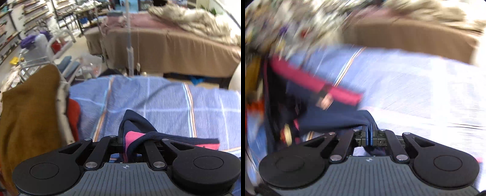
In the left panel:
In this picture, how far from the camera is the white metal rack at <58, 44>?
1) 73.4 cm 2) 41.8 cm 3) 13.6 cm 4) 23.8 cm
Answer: 1
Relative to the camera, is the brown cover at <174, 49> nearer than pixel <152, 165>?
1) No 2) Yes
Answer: 1
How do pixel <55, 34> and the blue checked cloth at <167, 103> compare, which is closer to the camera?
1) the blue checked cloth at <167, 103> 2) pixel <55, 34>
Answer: 1
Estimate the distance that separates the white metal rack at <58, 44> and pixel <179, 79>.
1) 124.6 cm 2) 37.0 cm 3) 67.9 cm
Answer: 1
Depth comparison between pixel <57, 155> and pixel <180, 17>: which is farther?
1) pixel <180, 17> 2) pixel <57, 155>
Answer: 1
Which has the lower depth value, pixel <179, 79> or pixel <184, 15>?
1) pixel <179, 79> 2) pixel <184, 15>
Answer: 2
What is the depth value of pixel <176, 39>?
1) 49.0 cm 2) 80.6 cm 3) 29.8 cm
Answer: 2
